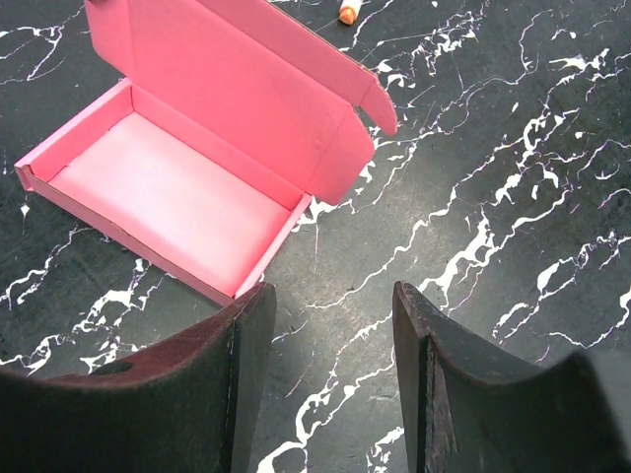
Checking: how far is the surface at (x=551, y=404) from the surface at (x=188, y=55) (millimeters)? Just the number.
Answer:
219
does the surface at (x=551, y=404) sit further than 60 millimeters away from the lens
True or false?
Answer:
False.
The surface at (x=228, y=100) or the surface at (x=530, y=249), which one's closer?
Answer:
surface at (x=228, y=100)
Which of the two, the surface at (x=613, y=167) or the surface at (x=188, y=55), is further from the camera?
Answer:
surface at (x=613, y=167)
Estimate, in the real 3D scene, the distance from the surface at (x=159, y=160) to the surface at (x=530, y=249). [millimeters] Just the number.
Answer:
261
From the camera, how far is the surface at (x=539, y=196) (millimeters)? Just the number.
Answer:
311
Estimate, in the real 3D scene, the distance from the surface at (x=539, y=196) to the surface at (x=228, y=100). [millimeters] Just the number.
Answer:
235
